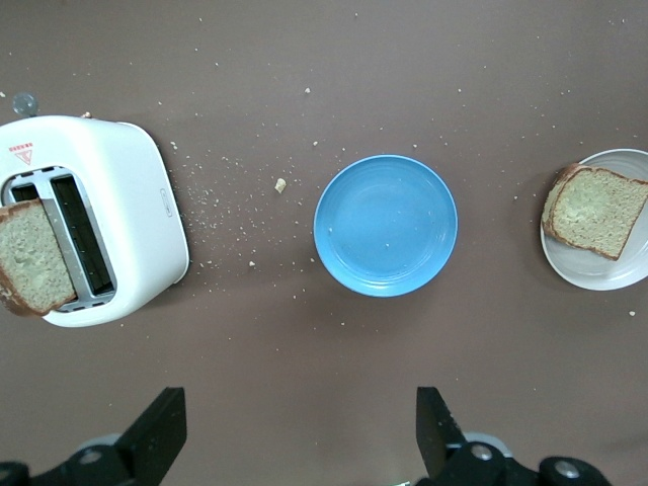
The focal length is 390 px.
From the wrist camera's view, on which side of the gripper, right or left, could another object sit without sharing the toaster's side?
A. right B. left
A. right
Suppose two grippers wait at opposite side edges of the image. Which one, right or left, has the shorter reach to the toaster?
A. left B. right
A. left
